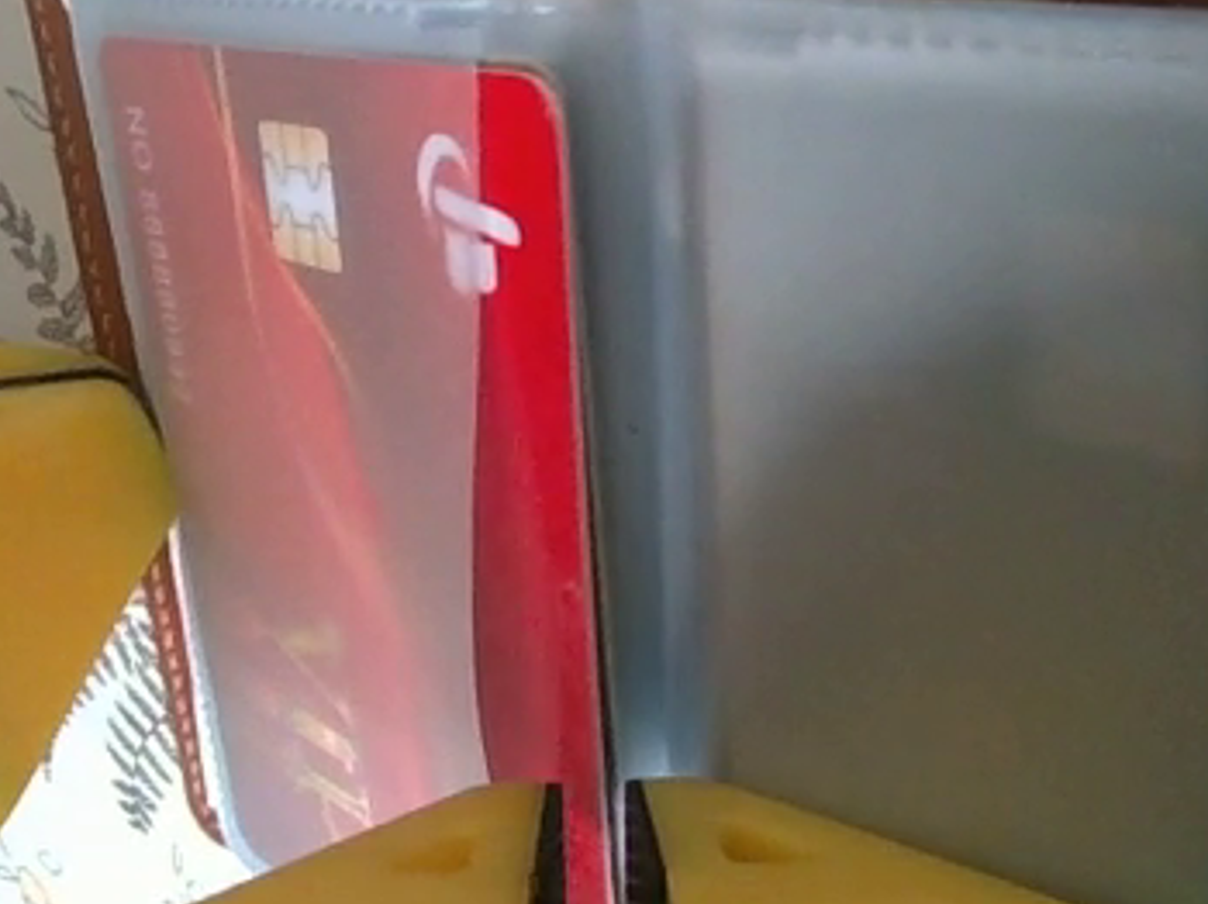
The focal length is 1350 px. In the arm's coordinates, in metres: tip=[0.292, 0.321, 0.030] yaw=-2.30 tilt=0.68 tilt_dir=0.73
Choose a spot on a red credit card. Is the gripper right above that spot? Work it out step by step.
Red credit card: pixel (360, 467)
Spot straight below the gripper: (616, 822)
Offset right in the picture ≈ -0.027 m
Offset up in the picture ≈ 0.019 m
Picture right, in the arm's axes = (cos(yaw), sin(yaw)) = (cos(-2.30), sin(-2.30)) = (-0.666, -0.746)
Picture up, in the arm's axes = (-sin(yaw), cos(yaw)) = (0.746, -0.666)
Move = offset right × picture right + offset up × picture up = -0.027 × (-0.666, -0.746) + 0.019 × (0.746, -0.666) = (0.032, 0.007) m
New position = tip + move = (0.292, 0.321) + (0.032, 0.007) = (0.324, 0.328) m
Distance to move = √(0.032² + 0.007²) = 0.033 m
Lined up (within 0.02 m)? 0.033 ≥ 0.02, so no
